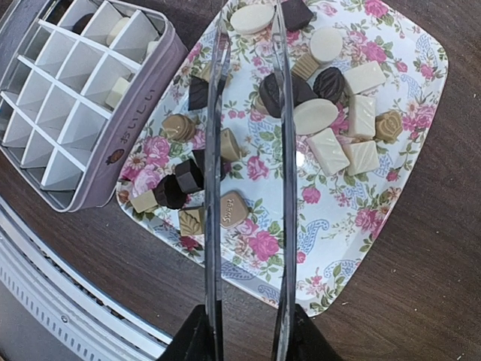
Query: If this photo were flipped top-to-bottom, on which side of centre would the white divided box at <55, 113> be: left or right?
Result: left
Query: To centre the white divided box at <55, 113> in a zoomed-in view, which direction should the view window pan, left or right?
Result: left
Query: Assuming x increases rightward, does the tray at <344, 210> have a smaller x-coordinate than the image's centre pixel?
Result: no
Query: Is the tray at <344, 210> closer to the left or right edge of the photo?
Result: right
